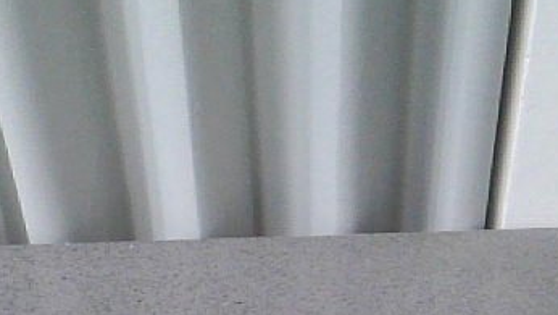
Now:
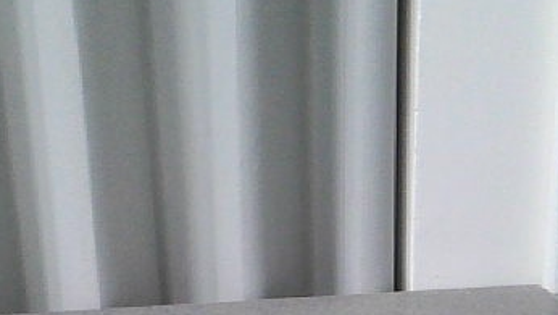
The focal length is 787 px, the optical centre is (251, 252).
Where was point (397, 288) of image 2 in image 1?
[489, 221]
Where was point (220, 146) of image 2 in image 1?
[319, 89]
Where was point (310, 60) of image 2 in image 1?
[419, 0]
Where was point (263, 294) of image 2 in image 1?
[355, 225]
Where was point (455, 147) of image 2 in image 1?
out of view
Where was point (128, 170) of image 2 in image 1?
[227, 109]
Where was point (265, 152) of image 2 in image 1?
[365, 95]
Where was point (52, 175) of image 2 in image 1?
[154, 114]
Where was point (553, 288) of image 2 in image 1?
out of view
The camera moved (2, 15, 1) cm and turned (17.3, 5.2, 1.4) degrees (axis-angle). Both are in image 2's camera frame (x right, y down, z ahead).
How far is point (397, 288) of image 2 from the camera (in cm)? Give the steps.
In image 1: (489, 221)
Lens distortion: small
Corrected for the turn = (489, 221) rotated by (-17.3, -5.2, -1.4) degrees = (421, 456)
Shift in y = 456 - 288 = 168 px
Pixels from centre = 456 - 252 = 204 px
Depth = (focal length * move down - pixels from centre * move ahead) / shift = (787 * 15 - 204 * 1) / 168 = (11805 - 204) / 168 = 11601 / 168 = 69.1 cm
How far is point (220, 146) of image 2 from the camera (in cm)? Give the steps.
In image 1: (319, 89)
Lens distortion: small
Corrected for the turn = (319, 89) rotated by (-17.3, -5.2, -1.4) degrees = (245, 329)
Shift in y = 329 - 146 = 183 px
Pixels from centre = 329 - 252 = 77 px
Depth = (focal length * move down - pixels from centre * move ahead) / shift = (787 * 15 - 77 * 1) / 183 = (11805 - 77) / 183 = 11728 / 183 = 64.1 cm
